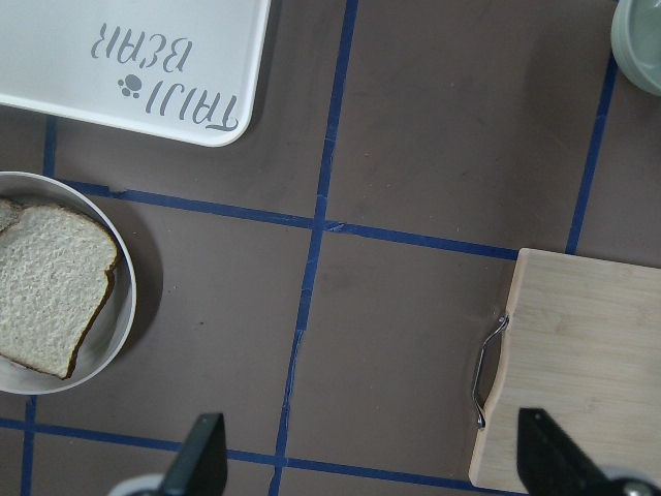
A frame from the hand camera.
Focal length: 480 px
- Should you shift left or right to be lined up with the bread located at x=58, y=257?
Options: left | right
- left
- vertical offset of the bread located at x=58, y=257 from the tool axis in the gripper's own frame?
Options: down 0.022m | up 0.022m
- up 0.022m
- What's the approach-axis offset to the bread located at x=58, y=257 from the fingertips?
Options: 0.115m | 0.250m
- 0.250m
